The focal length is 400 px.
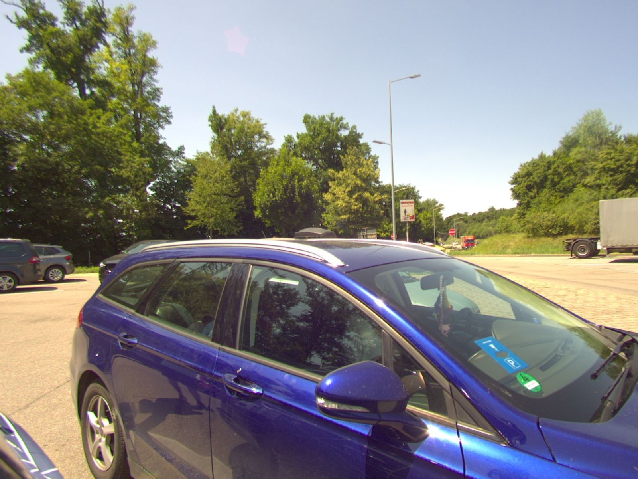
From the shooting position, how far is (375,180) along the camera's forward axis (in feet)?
79.4

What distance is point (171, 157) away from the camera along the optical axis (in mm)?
43946

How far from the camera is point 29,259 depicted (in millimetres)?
13470

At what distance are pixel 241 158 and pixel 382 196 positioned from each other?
28.3m

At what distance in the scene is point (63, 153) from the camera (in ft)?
83.5

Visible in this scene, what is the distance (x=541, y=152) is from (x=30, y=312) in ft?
170

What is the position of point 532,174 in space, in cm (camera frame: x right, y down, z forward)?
(2516, -742, 4592)

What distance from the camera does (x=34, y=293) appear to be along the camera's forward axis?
42.9 ft

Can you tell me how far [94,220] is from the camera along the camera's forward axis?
90.2ft

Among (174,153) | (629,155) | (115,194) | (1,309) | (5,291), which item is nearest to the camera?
(1,309)

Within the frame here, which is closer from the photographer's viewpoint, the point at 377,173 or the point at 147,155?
the point at 377,173

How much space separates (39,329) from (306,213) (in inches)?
1197

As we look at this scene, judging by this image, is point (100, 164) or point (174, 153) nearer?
point (100, 164)

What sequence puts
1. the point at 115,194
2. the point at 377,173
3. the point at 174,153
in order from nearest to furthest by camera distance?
the point at 377,173, the point at 115,194, the point at 174,153

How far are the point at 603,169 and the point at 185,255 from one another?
44734 millimetres

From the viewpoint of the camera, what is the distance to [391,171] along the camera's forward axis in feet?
88.6

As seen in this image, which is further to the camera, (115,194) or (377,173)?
(115,194)

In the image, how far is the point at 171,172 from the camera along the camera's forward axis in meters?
41.2

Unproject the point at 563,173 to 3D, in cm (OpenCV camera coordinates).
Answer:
(2850, -744, 4529)

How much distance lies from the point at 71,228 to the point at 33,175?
204 inches

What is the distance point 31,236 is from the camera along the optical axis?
25.9 metres

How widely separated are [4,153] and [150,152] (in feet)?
39.0

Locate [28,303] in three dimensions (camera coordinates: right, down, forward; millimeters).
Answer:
(-7548, 1627, 10638)
